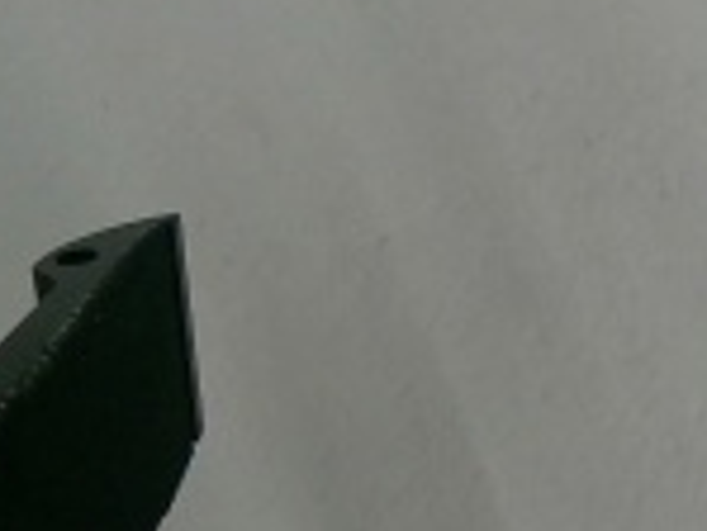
Operator: I want to know how far the point at <97, 386> is from the camera. Measure in cm. Roughly is fine. Answer in JSON.
Robot: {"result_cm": 8}
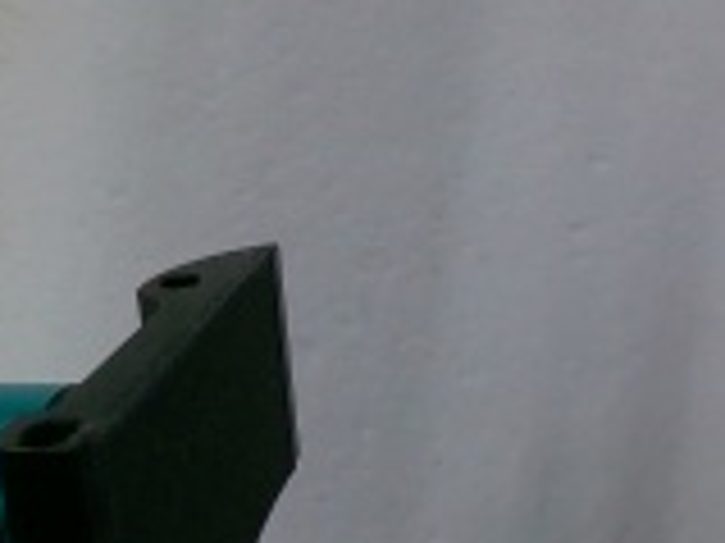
Operator: I want to know how far the point at <444, 184> is from the camera. Measure in cm. Roughly is fine. Answer in JSON.
Robot: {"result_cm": 20}
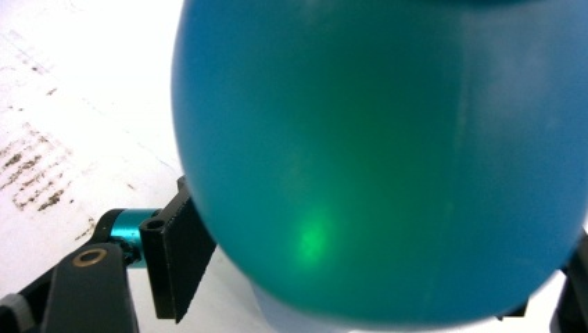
Operator: I want to know how far the point at <151, 262> is from the camera. Measure in cm. Roughly is fine. Answer in JSON.
Robot: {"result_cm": 7}
